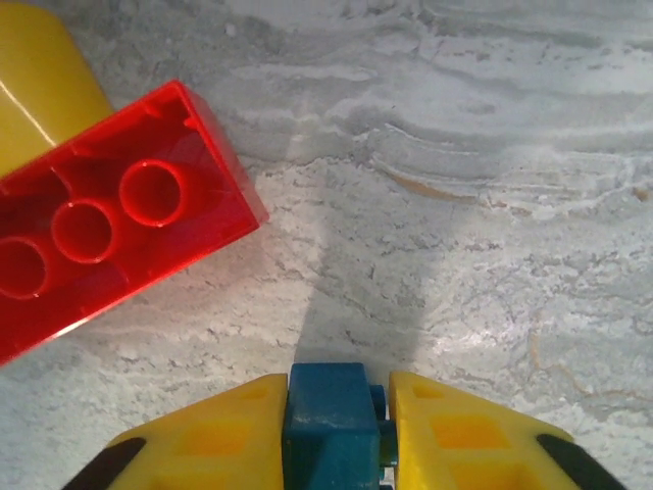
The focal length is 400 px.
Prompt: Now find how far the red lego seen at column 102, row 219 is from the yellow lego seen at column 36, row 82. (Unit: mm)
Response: 30 mm

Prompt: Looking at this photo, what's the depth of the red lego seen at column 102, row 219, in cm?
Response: 8.4 cm

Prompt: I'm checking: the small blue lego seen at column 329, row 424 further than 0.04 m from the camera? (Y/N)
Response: Y

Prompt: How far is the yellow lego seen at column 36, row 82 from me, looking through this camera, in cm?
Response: 8.1 cm

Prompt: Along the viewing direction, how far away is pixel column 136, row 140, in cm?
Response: 8.5 cm

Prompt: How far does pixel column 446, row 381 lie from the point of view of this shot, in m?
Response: 0.109 m

